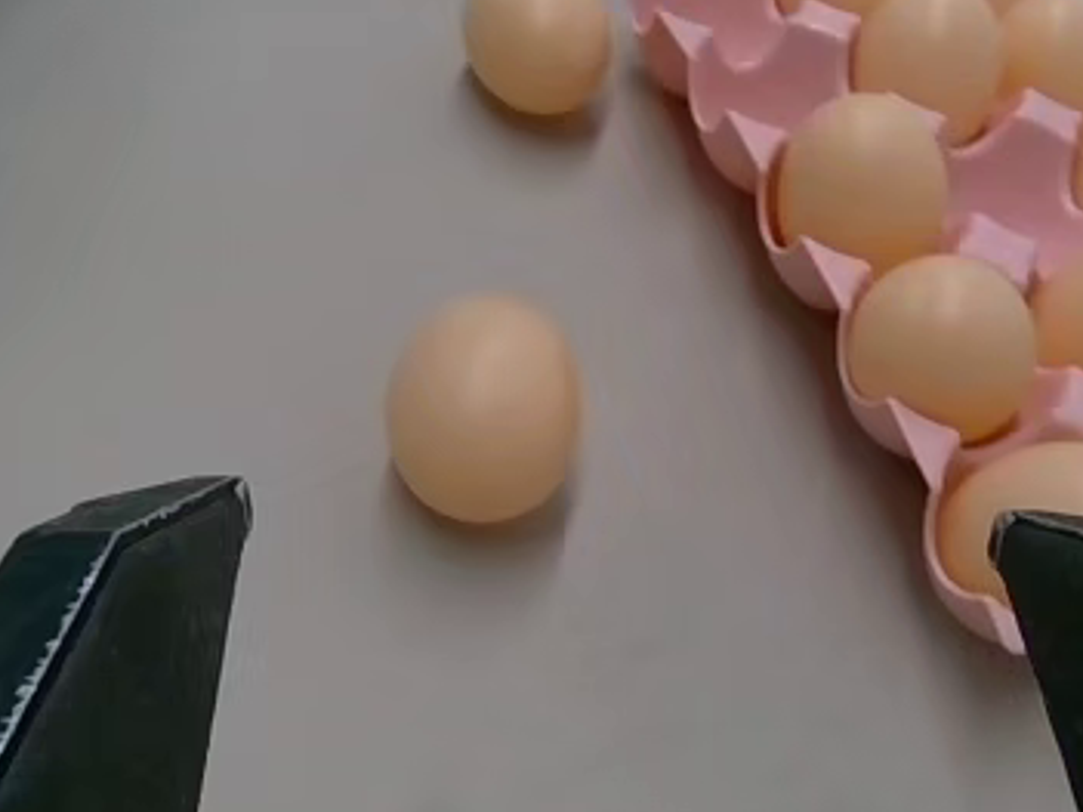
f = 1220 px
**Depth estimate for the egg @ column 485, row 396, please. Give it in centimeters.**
About 22.7 centimeters

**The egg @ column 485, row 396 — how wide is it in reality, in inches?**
About 1.5 inches

